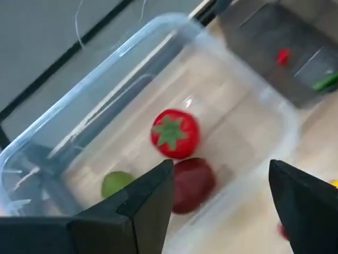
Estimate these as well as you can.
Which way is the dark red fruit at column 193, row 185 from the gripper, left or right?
left

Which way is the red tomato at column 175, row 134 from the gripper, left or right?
left

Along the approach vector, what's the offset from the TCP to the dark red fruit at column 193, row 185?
about 13.9 cm

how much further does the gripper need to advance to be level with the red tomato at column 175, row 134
about 17.5 cm

